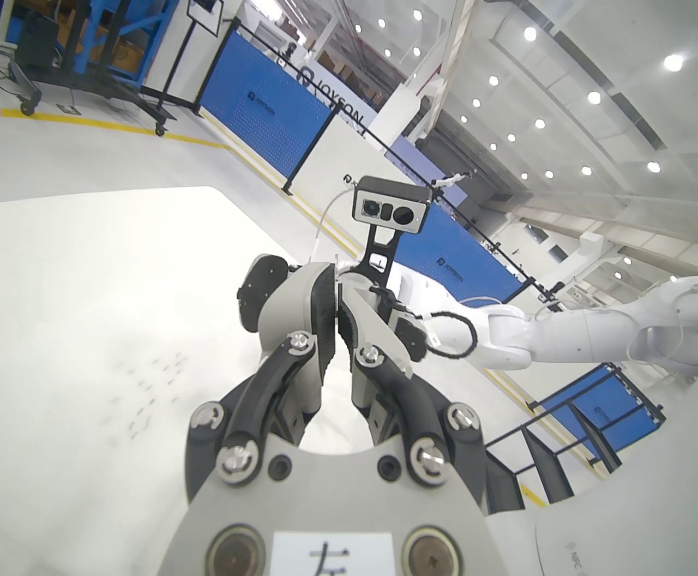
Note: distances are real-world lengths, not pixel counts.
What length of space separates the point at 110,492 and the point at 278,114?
139.56 inches

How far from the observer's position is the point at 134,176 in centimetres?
162.1

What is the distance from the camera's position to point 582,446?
12.240 ft

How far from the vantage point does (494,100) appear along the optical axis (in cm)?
463.0

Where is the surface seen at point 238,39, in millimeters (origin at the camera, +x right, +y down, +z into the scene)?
(-1129, -2766, 2717)

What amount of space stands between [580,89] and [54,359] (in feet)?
17.584

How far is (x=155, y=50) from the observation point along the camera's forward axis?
7.455 feet

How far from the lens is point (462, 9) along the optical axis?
3059 millimetres

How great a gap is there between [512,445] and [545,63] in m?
4.826

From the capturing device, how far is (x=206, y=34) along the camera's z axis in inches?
98.96

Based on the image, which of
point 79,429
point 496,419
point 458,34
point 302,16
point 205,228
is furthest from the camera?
point 302,16

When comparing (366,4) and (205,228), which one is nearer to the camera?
(205,228)

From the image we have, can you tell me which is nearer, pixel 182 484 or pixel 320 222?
pixel 182 484

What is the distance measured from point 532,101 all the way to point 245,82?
14.536 ft

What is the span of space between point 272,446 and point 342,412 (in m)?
0.438

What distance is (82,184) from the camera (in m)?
1.301

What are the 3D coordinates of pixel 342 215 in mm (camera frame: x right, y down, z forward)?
(38, -919, 3327)

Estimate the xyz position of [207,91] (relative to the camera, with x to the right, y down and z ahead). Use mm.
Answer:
(-1595, -2367, 3015)

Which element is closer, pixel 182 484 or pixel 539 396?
pixel 182 484

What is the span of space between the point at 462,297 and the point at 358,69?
5.507m

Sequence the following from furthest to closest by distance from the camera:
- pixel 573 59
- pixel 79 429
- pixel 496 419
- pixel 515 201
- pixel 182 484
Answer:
pixel 515 201 > pixel 573 59 > pixel 496 419 > pixel 182 484 > pixel 79 429

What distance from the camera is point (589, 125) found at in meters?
3.518

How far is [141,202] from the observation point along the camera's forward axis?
0.464 m
